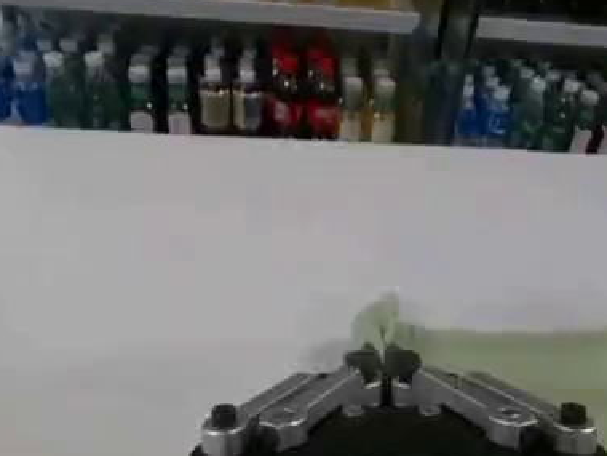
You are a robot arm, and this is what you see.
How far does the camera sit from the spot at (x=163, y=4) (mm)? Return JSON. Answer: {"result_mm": 984}
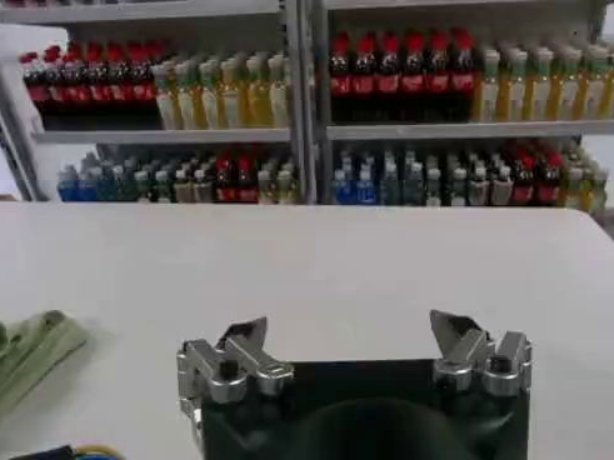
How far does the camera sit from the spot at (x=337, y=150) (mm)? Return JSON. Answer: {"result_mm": 1481}
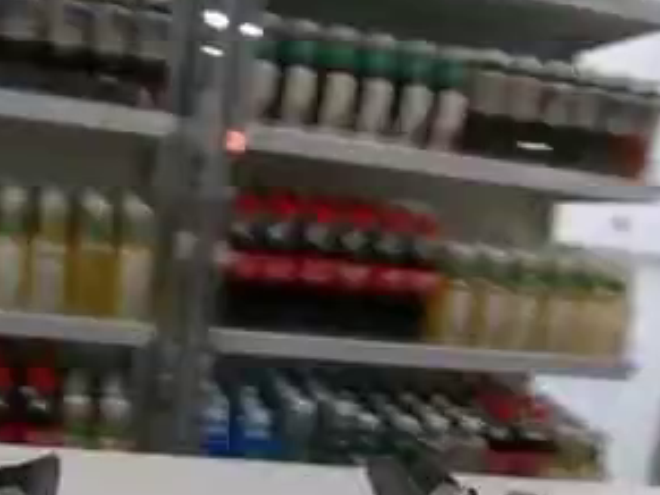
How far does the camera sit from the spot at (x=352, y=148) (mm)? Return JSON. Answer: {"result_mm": 1393}
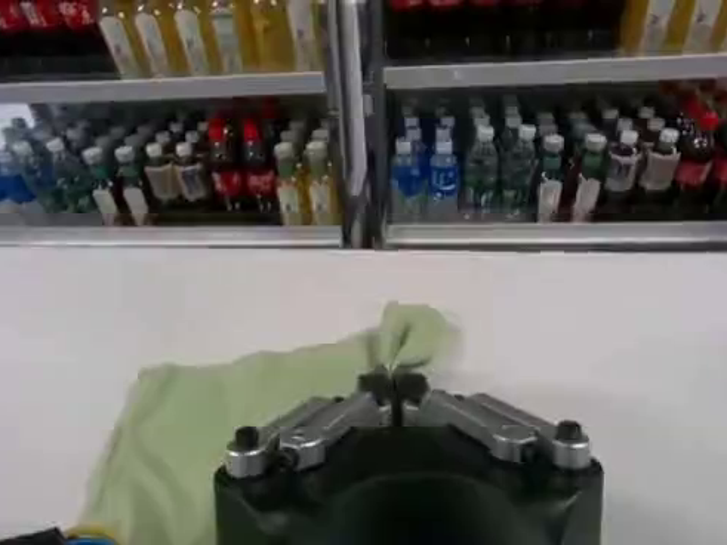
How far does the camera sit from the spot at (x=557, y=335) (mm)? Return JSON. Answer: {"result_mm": 379}
